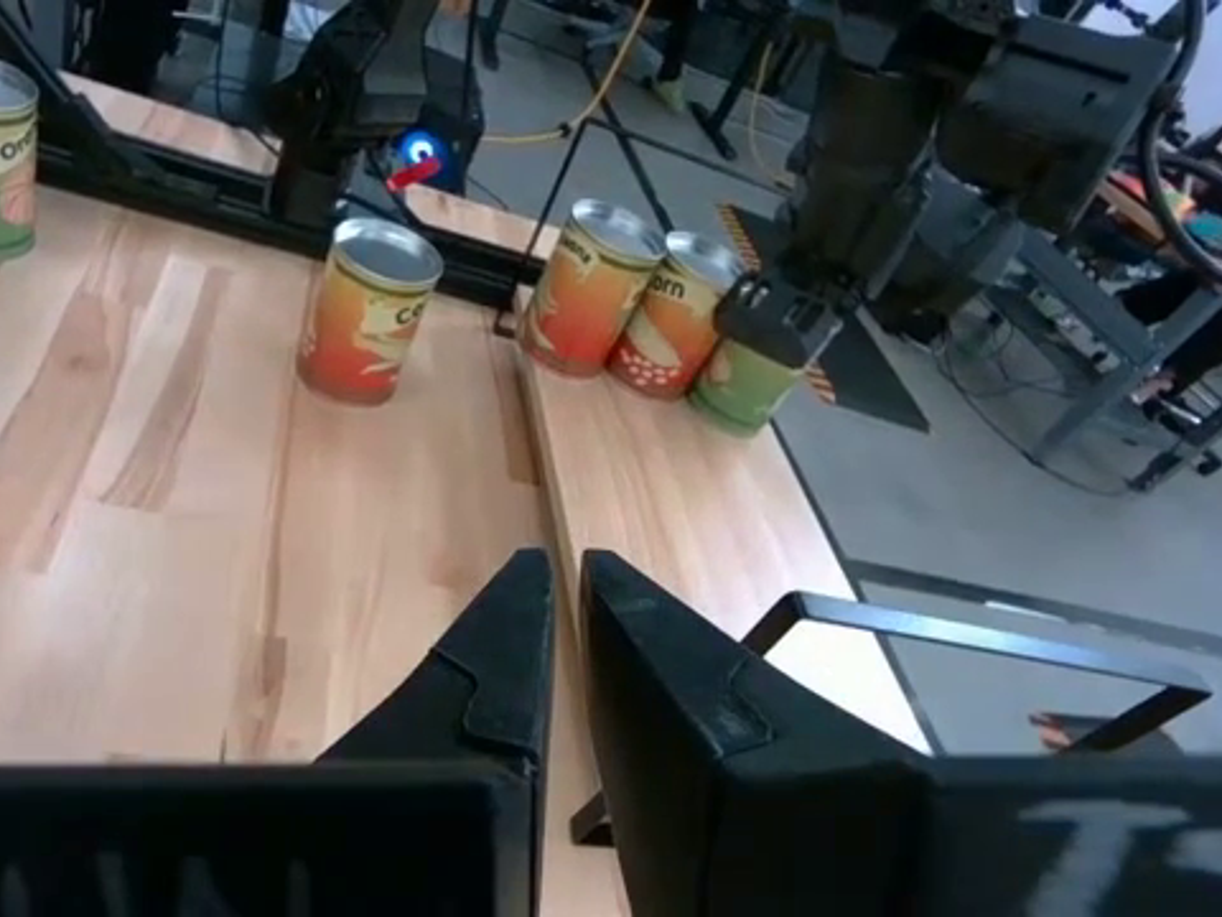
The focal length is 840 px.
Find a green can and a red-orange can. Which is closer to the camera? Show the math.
Green can: pixel (744, 383), depth ≈ 57.8 cm
Red-orange can: pixel (607, 253), depth ≈ 51.5 cm
Compare the depths: 51.5 < 57.8
Closer to the camera: red-orange can
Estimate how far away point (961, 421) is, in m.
2.876
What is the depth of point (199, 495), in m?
0.437
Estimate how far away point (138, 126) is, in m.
0.677
